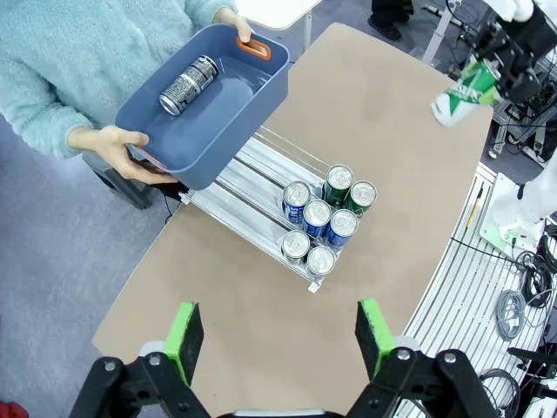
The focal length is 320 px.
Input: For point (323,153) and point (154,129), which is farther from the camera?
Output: point (323,153)
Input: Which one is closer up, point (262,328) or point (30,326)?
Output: point (262,328)
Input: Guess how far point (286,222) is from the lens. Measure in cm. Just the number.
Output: 70
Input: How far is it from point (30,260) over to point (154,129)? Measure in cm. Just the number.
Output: 181
